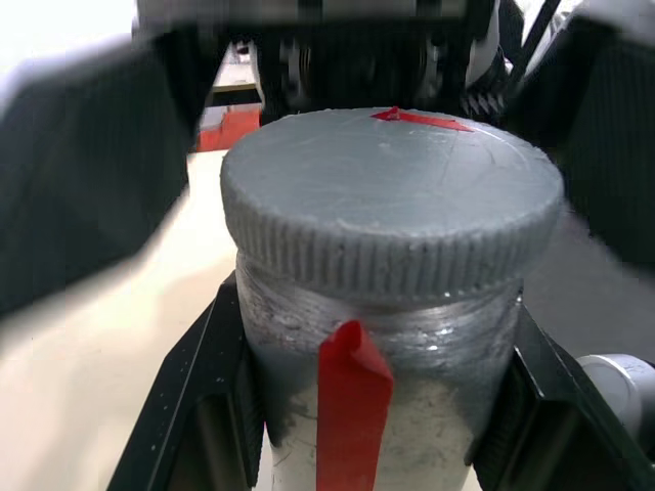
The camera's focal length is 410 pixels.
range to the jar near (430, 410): 6 centimeters
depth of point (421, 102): 11 centimeters
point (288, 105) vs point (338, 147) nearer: point (338, 147)
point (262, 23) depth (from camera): 8 centimeters
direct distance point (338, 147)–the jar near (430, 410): 4 centimeters
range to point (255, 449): 7 centimeters
